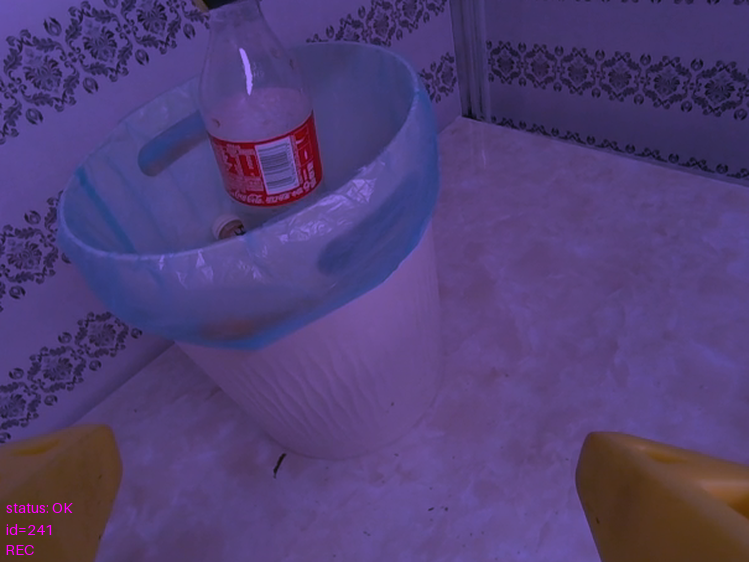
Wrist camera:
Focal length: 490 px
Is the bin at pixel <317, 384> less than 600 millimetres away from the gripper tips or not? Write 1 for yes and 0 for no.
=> 1
